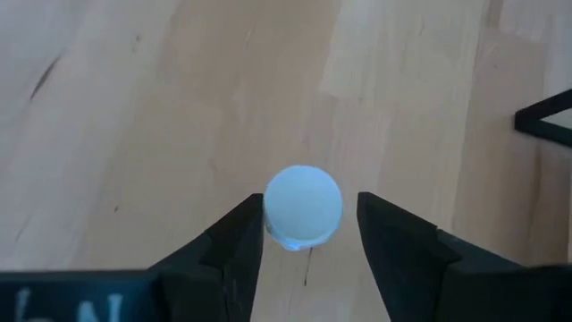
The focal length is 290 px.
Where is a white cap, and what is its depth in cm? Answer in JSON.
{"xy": [302, 195], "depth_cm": 9.4}
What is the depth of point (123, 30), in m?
0.165
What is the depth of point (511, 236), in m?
0.162
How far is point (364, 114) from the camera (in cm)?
16.9
